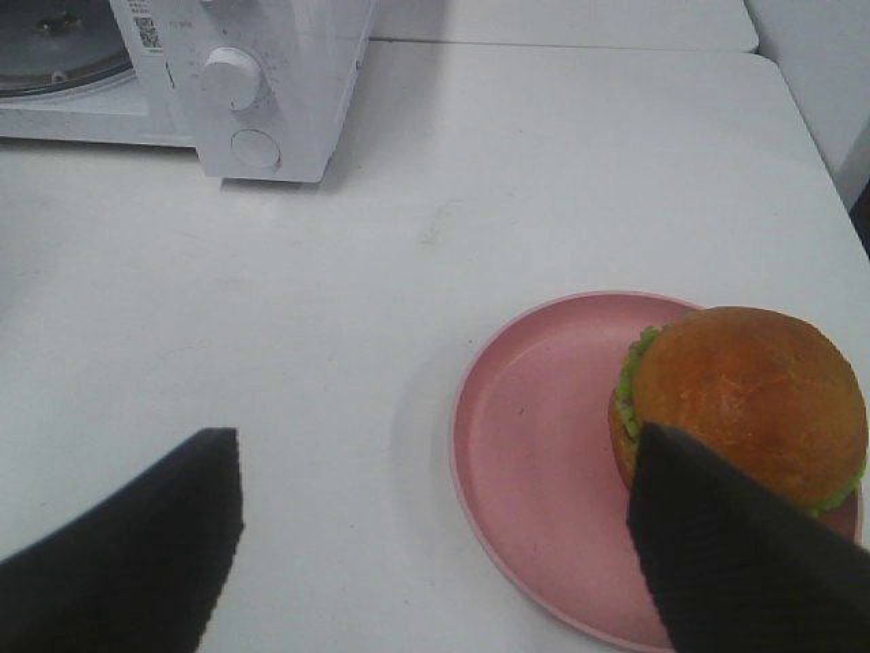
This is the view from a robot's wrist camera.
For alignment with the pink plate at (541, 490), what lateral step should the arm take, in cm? Estimate: 6.1 centimetres to the right.
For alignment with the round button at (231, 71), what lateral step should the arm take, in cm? Estimate: 12.3 centimetres to the left.
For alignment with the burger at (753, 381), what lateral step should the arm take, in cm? Estimate: 13.8 centimetres to the right.
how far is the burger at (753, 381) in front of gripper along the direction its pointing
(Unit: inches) 6.1 inches along the approach axis.
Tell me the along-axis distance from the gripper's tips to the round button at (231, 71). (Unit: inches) About 14.3 inches, forward only.
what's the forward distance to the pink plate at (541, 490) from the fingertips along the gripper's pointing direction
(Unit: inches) Around 8.1 inches forward.
